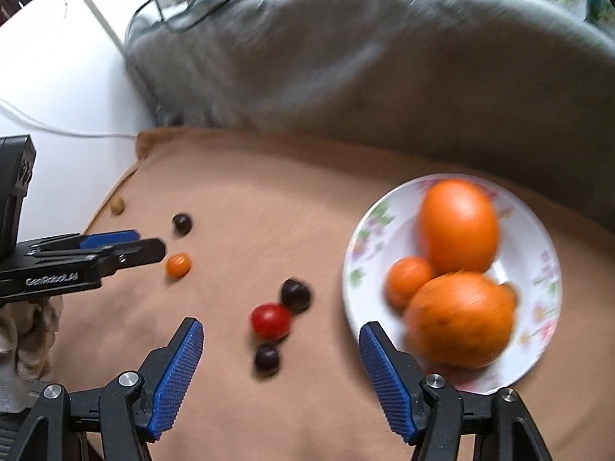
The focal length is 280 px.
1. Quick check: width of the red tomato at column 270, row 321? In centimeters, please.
3.0
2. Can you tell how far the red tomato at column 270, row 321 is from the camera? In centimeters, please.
20.5
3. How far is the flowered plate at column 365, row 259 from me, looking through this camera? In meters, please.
0.203
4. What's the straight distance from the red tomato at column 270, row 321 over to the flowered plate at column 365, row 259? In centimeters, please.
8.5
